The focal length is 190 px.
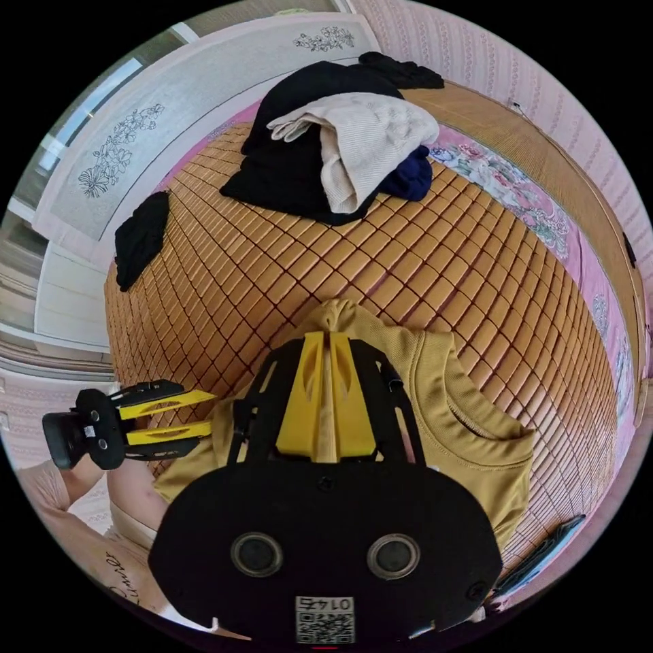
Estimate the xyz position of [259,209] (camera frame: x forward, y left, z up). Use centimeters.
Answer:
(25.9, 11.0, 19.9)

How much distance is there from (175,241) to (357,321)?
1.398 feet

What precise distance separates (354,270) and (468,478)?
0.929ft

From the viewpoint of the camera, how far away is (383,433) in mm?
61

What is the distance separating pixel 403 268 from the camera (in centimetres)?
20.1

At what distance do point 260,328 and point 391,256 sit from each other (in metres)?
0.178

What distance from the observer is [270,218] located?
0.822 feet

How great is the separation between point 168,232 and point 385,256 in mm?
498

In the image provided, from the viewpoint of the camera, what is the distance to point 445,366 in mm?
167

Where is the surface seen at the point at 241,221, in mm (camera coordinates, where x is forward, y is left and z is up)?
(264, 142, 183)

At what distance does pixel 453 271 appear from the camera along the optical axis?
189 mm

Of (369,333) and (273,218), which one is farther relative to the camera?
(273,218)

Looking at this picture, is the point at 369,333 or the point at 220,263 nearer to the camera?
the point at 369,333

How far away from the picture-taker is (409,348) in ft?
0.547

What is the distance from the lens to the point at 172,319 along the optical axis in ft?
0.877

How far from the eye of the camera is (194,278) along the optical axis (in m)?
0.267

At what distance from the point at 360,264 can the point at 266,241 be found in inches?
5.47

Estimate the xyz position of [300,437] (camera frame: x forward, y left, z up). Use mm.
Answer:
(61, 9, -37)

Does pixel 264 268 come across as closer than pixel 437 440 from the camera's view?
No

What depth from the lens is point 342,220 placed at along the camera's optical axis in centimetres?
21.5

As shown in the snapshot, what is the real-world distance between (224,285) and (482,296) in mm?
339
